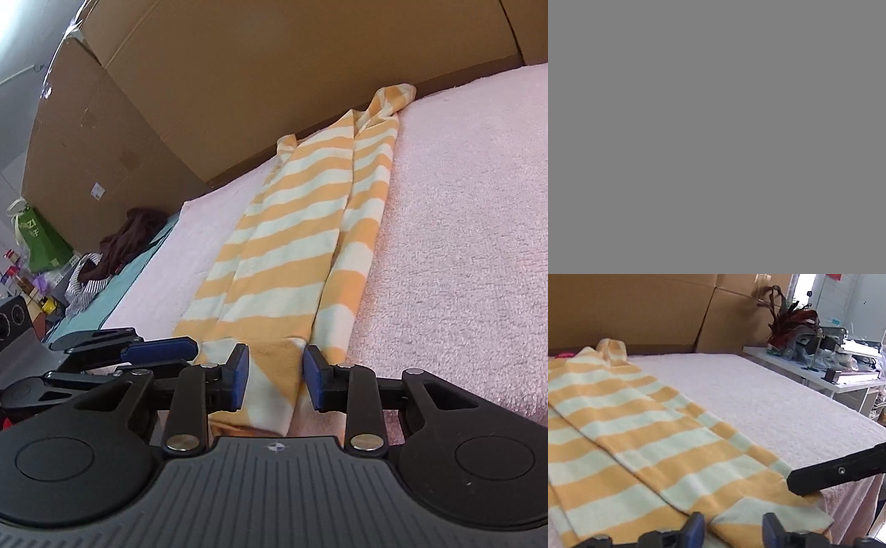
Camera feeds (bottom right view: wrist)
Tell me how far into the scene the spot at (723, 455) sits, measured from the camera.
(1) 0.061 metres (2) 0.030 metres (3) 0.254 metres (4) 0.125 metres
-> (3)
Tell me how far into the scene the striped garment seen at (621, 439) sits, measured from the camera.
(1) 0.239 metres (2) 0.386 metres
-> (1)
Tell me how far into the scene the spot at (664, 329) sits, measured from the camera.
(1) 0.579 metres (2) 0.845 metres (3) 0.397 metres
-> (1)
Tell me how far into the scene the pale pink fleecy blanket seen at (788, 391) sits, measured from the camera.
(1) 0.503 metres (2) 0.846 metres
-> (1)
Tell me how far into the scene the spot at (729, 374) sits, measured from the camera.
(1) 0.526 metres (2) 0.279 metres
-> (1)
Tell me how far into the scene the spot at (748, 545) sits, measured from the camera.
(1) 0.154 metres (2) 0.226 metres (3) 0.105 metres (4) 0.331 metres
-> (1)
